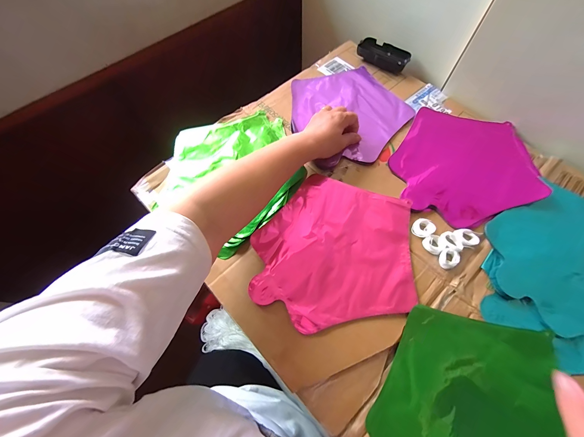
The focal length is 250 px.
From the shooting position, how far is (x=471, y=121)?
0.48 m

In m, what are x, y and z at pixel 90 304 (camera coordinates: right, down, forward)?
(-0.135, 0.058, 0.171)

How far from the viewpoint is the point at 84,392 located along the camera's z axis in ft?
0.48

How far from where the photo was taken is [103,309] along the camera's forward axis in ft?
0.57

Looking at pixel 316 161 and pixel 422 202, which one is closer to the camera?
pixel 422 202

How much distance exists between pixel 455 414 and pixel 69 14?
104.8cm

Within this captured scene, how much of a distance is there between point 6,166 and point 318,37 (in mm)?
917

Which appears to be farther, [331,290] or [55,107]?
[55,107]

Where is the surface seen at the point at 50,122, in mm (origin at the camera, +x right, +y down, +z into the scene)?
(-632, -252, 667)

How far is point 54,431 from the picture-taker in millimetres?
129

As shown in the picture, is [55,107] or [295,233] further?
[55,107]

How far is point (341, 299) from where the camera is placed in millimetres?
349

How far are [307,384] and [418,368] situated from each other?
0.14 m

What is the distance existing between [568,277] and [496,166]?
7.57 inches

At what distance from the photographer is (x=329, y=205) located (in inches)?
16.05

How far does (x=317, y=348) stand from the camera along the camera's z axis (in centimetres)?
33.2

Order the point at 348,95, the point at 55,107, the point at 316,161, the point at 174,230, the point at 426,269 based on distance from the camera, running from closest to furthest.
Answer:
the point at 174,230
the point at 426,269
the point at 316,161
the point at 348,95
the point at 55,107

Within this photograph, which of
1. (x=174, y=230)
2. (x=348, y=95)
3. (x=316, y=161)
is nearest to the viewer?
(x=174, y=230)

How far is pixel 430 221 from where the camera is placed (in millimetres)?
389

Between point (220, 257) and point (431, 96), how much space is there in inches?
20.33

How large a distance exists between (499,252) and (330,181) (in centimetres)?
26.7

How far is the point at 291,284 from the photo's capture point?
1.170 ft

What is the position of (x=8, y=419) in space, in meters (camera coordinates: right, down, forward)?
(-0.133, 0.094, 0.119)
